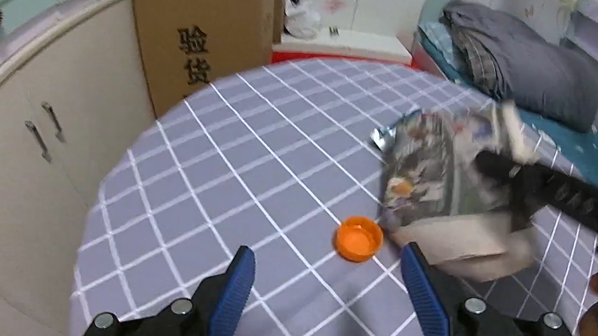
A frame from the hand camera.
To grasp the orange round lid at pixel column 359, row 238, the gripper must open about 3.0 cm.
Of the tall cardboard box at pixel column 202, row 12 and the orange round lid at pixel column 359, row 238, the one with the larger depth is the tall cardboard box.
In the real scene, the tall cardboard box at pixel column 202, row 12 and the orange round lid at pixel column 359, row 238 are separated by 86.0 cm, point to point.
